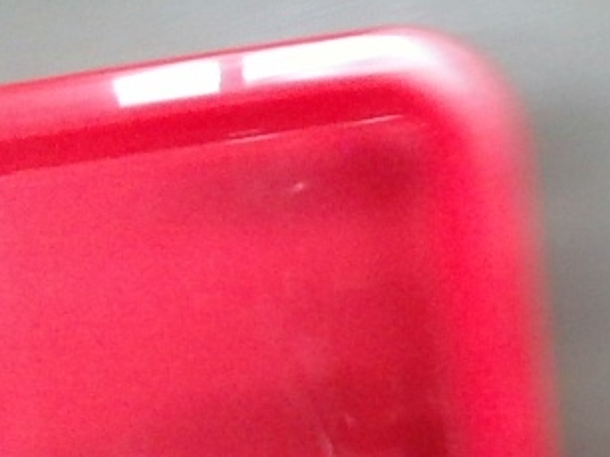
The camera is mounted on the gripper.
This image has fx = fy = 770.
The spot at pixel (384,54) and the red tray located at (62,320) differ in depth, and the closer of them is the spot at pixel (384,54).
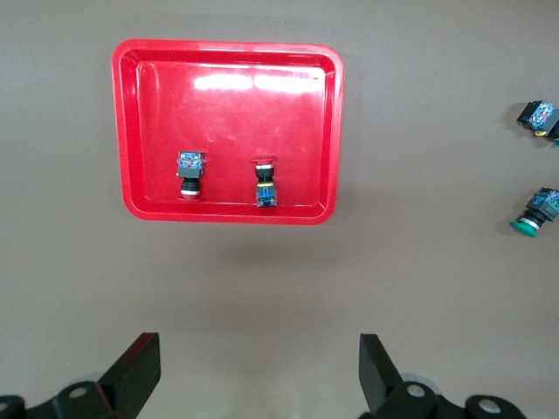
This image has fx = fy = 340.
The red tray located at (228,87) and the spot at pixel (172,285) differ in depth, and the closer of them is the red tray located at (228,87).
